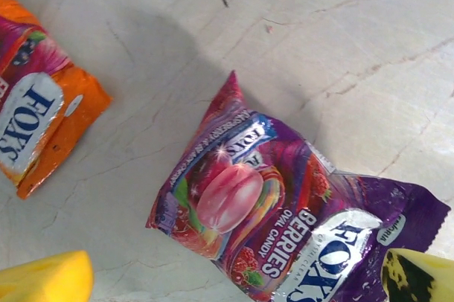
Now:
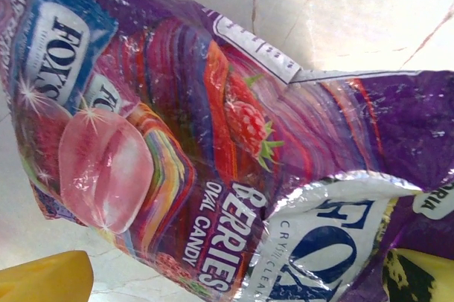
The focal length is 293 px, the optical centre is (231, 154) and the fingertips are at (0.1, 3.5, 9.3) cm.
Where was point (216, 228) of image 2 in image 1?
[280, 237]
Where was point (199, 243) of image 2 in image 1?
[270, 243]
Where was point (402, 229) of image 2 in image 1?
[372, 249]
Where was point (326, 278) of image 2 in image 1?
[334, 271]
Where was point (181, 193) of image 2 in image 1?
[268, 214]
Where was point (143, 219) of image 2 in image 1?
[244, 225]
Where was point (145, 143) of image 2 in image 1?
[262, 184]
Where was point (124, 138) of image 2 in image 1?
[250, 180]
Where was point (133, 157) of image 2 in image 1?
[250, 190]
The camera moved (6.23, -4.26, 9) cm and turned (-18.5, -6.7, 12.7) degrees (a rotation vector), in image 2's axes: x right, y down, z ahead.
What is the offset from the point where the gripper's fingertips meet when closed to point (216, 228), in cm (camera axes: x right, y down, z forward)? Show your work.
Match in image 1: (280, 237)
Lens distortion: small
With the camera's turn undone = (280, 237) rotated by (18.5, 6.7, -12.7) degrees = (321, 125)
Parallax in x = 321 - 216 = 105 px
Pixels from centre = 321 - 231 = 90 px
Depth = (focal length · move right - pixels from centre · move ahead) / parallax = (293 · 6.23 - 90 · 9) / 105 = (1825.39 - 810) / 105 = 1015.39 / 105 = 9.7 cm
Right of the camera = (x - centre x) · depth / focal length = (216 - 231) · 9.7 / 293 = -0.5 cm
Down from the camera = (y - centre y) · depth / focal length = (228 - 154) · 9.7 / 293 = 2.4 cm
From the fingertips = (right, down, depth) - fingertips = (-0.5, 2.4, 9.7) - (0.1, 3.5, 9.3) = (-0.6, -1.1, 0.4) cm
Between the fingers? maybe
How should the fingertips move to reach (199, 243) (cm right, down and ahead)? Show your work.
Match in image 1: (270, 243)
Lens distortion: small
With the camera's turn undone = (270, 243) rotated by (18.5, 6.7, -12.7) degrees = (312, 133)
Parallax in x = 312 - 199 = 113 px
Pixels from centre = 312 - 231 = 81 px
Depth = (focal length · move right - pixels from centre · move ahead) / parallax = (293 · 6.23 - 81 · 9) / 113 = (1825.39 - 729) / 113 = 1096.39 / 113 = 9.7 cm
Right of the camera = (x - centre x) · depth / focal length = (199 - 231) · 9.7 / 293 = -1.1 cm
Down from the camera = (y - centre y) · depth / focal length = (243 - 154) · 9.7 / 293 = 2.9 cm
From the fingertips = (right, down, depth) - fingertips = (-1.1, 2.9, 9.7) - (0.1, 3.5, 9.3) = (-1.2, -0.6, 0.4) cm
Between the fingers? maybe
